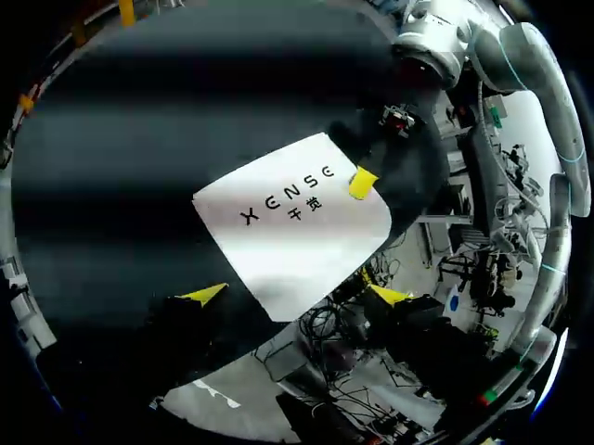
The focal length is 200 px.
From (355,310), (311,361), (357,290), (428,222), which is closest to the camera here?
(311,361)

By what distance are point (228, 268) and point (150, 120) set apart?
24.0 cm

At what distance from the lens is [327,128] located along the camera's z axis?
1.002 ft

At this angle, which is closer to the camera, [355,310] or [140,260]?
[140,260]

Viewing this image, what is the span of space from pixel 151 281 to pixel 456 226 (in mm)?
2060

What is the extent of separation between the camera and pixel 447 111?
1498 millimetres

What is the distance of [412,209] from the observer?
0.402m

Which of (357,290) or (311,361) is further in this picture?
(357,290)

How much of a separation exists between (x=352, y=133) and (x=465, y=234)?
1.879 m

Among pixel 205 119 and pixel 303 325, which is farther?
pixel 303 325

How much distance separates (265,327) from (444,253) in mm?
1925

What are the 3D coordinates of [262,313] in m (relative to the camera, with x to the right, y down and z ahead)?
(-0.054, 0.143, 0.262)

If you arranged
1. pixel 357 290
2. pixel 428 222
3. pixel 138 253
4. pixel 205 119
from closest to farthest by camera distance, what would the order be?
pixel 138 253 < pixel 205 119 < pixel 357 290 < pixel 428 222

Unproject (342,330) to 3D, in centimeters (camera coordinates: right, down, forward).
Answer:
(27.8, 72.5, 108.7)

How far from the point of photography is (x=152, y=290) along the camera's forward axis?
0.652 ft

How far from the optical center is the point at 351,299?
112.9 centimetres

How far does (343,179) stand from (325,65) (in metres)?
0.273

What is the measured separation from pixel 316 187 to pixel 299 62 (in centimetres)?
26.5

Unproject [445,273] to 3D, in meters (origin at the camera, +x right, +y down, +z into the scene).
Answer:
(1.810, 0.687, 1.859)

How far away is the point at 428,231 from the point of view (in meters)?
1.562

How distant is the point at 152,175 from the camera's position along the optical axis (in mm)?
201

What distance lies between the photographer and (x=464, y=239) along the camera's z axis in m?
1.425

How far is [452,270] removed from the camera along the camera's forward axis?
179.8cm
